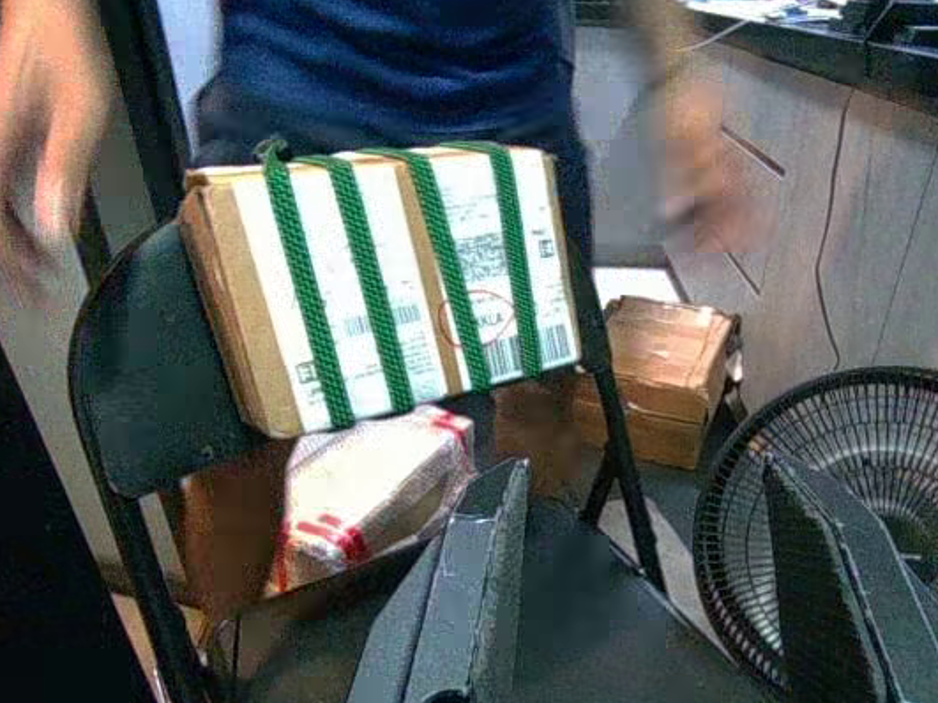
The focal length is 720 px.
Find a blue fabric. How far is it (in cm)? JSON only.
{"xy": [456, 53], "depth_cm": 59.5}
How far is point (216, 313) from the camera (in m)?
0.438
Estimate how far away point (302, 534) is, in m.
0.892
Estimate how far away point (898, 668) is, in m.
0.070
